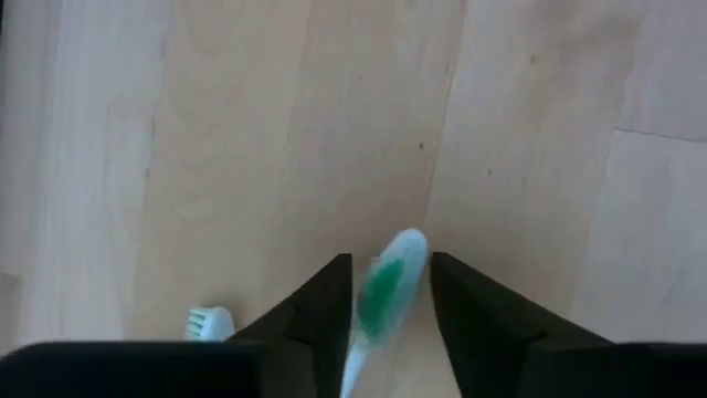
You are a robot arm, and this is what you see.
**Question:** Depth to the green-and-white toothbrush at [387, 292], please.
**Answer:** Around 10.7 cm

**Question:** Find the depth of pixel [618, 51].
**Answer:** Around 9.6 cm

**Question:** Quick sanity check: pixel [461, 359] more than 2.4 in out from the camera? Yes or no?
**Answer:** Yes

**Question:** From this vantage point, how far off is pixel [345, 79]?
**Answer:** Around 11.0 cm

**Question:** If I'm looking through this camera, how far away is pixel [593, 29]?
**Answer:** Around 9.6 cm

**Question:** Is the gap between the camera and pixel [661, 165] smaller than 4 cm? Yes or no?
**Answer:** No

